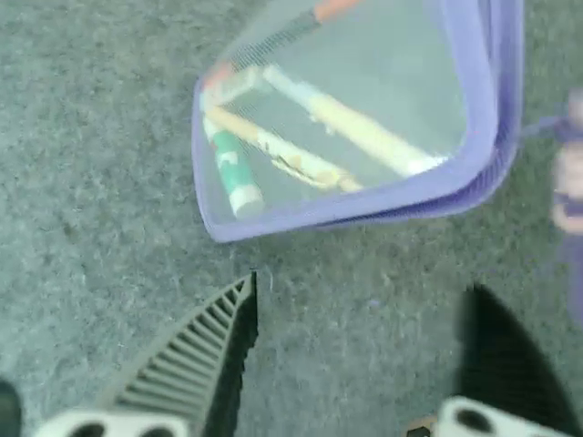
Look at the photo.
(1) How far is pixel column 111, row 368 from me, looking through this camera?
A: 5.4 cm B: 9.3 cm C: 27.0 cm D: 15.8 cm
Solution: C
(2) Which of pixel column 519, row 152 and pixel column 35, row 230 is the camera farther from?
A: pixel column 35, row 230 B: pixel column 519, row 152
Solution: B
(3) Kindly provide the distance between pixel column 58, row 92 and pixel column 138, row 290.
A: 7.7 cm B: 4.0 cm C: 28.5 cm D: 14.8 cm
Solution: D
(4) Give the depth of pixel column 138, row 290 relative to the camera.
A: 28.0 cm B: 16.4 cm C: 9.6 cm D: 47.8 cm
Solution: A
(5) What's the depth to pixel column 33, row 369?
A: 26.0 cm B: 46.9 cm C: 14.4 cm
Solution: A
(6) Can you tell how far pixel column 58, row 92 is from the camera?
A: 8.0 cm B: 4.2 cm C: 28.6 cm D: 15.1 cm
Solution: C
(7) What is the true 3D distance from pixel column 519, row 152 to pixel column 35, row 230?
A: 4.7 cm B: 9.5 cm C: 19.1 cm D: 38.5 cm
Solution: D
